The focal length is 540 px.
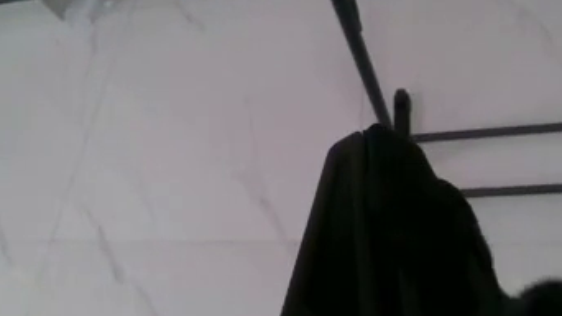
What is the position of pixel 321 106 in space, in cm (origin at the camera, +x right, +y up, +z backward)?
(10.5, 12.9, -134.0)

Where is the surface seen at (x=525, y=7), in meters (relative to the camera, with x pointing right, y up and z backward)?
(0.609, 0.374, -1.278)

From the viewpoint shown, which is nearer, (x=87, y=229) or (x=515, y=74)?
(x=515, y=74)

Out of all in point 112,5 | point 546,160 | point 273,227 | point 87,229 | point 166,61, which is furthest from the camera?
point 112,5

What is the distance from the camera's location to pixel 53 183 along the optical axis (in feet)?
4.962

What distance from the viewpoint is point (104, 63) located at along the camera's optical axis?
66.47 inches

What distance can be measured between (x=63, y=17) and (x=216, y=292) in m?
1.174

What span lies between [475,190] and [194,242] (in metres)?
0.651

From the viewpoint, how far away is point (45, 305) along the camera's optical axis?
51.82 inches

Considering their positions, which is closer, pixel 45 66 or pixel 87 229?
pixel 87 229

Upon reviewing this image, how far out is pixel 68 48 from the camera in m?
1.782

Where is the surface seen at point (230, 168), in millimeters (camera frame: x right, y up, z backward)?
(-120, -29, -1338)

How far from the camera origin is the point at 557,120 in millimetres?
1105

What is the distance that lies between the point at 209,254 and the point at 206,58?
23.62 inches

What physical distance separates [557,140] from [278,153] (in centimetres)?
63.6

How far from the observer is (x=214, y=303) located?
3.847 ft

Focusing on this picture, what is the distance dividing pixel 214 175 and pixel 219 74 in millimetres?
322

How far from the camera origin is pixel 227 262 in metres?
1.211

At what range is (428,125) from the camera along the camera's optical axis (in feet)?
3.972

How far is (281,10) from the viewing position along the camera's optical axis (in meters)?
1.553

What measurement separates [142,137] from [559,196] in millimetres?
1056

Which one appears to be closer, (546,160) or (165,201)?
(546,160)

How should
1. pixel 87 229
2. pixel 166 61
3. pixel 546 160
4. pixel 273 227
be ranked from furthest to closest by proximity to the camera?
pixel 166 61
pixel 87 229
pixel 273 227
pixel 546 160
